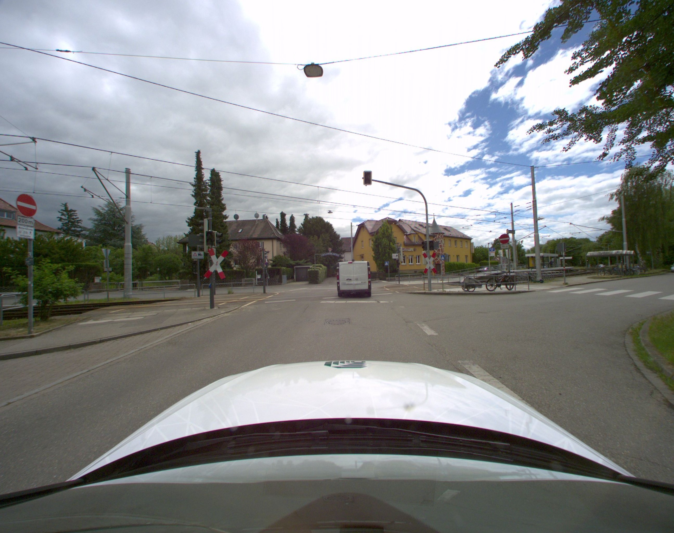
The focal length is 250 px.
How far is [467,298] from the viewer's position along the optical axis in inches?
468

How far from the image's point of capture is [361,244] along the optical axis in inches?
1856

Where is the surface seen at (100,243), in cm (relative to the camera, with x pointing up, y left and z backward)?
(355, 4061, -4247)

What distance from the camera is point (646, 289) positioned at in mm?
14370

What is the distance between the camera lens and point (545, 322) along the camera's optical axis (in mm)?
6722

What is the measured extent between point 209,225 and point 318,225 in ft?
88.7

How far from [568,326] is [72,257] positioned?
3908 centimetres

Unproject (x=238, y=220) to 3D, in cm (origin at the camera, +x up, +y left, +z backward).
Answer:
(840, 1984, -4865)

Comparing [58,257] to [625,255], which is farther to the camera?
[625,255]

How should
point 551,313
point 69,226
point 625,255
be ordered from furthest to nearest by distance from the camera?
point 69,226, point 625,255, point 551,313

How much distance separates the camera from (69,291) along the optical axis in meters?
8.07

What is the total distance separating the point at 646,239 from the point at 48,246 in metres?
70.4

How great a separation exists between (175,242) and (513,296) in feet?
189

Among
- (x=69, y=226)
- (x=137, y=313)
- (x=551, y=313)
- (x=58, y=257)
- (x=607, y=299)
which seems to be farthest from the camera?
(x=69, y=226)

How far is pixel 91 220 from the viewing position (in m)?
41.8

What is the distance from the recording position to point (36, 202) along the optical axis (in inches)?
266

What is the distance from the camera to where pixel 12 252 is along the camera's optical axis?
23.6m

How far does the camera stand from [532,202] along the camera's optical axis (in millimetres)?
21057

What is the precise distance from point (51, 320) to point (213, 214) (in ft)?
79.0

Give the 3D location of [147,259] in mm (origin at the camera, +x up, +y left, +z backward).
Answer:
(816, 28694, -37333)

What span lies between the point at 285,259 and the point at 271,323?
2964cm

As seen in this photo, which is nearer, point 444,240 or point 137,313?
point 137,313

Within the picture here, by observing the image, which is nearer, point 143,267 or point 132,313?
point 132,313
